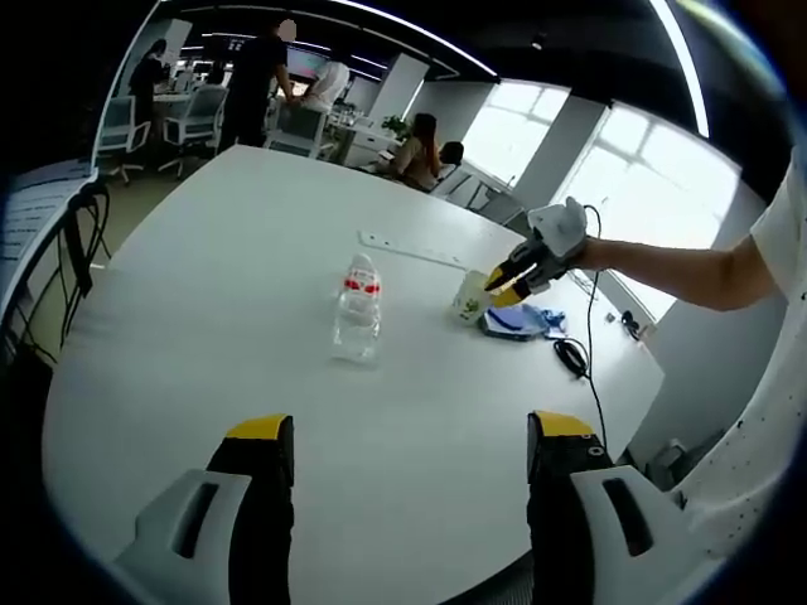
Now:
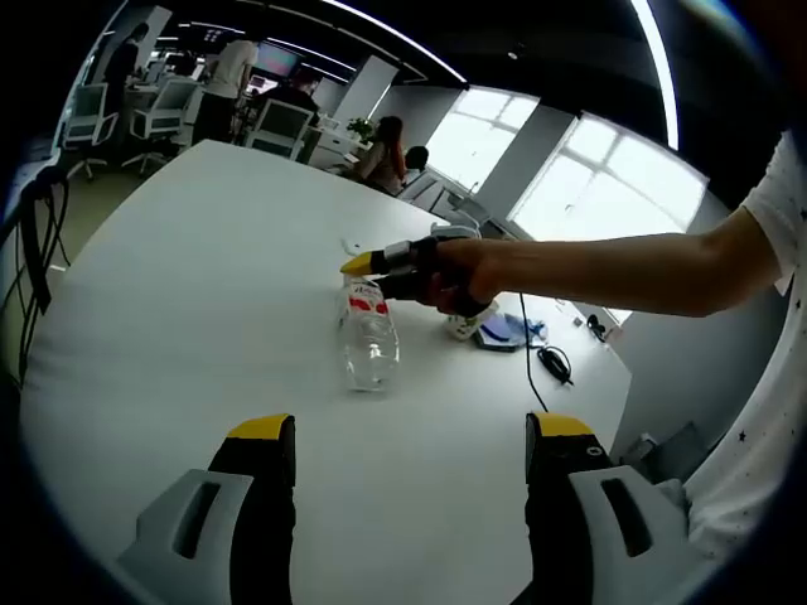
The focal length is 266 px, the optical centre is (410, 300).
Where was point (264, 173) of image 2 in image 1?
[289, 173]
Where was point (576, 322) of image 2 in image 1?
[609, 317]
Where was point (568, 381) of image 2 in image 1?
[584, 375]
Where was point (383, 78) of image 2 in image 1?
[416, 75]
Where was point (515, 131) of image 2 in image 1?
[548, 123]
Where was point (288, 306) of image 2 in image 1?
[294, 288]
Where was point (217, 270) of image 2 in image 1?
[236, 258]
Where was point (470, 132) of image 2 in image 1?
[505, 126]
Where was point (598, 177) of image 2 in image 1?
[633, 168]
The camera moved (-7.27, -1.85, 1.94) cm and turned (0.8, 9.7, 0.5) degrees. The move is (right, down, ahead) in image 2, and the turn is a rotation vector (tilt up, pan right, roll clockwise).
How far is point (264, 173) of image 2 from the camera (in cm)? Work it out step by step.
Match in image 1: (289, 173)
Lens distortion: too large to triangulate
Depth by eye ~ 58.2 cm
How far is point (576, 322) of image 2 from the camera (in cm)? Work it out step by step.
Match in image 1: (609, 317)
Lens distortion: too large to triangulate
Depth by eye ~ 129.2 cm
